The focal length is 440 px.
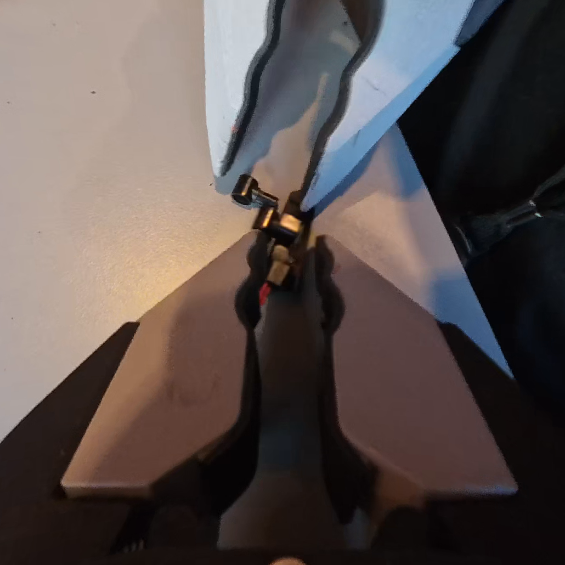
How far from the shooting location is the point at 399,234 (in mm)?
164

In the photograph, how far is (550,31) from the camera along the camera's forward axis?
0.547 feet

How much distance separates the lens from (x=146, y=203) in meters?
0.153

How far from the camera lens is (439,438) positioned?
0.070 m

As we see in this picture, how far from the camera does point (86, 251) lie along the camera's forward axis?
146 mm

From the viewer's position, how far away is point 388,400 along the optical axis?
7.7 centimetres

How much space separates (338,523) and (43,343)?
10.7cm

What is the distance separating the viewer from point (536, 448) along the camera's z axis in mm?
69

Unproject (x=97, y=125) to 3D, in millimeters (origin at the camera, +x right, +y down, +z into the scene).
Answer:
(-65, -55, 157)

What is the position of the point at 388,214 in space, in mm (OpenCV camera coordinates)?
(40, -25, 166)

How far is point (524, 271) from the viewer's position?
0.572 ft

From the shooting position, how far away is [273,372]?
0.146m

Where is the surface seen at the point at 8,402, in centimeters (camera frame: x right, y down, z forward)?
(-8.1, 3.5, 13.2)
